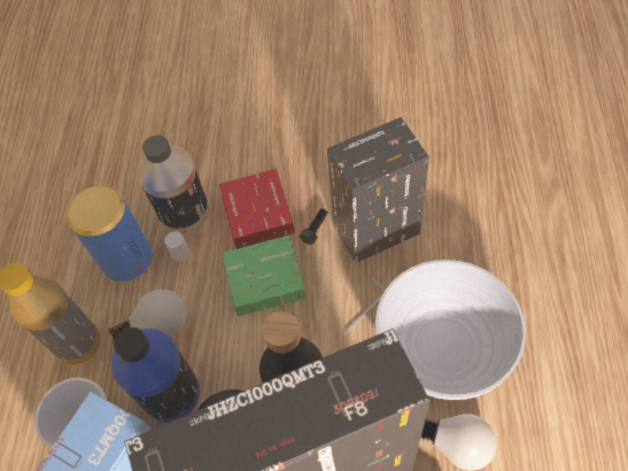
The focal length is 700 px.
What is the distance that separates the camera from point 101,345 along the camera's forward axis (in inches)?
32.14

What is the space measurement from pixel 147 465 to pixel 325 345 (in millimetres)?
374

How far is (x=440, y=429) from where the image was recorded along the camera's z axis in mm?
703

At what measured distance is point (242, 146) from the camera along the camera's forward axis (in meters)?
0.947

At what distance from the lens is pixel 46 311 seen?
70.0cm

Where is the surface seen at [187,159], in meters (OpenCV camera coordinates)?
(-0.147, -0.089, 0.812)

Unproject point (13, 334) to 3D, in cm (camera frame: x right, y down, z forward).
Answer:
(-36.1, 11.9, 83.1)

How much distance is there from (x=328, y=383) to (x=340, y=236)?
0.412 m

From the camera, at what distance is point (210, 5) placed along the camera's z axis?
1.089m

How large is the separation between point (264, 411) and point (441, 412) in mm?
348

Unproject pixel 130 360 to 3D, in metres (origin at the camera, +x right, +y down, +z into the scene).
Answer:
(-0.170, 0.115, 0.645)

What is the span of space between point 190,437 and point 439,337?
1.326 feet

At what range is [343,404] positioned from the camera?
455 millimetres

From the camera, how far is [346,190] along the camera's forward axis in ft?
2.406

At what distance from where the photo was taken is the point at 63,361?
0.802 metres

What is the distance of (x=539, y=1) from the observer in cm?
104.2
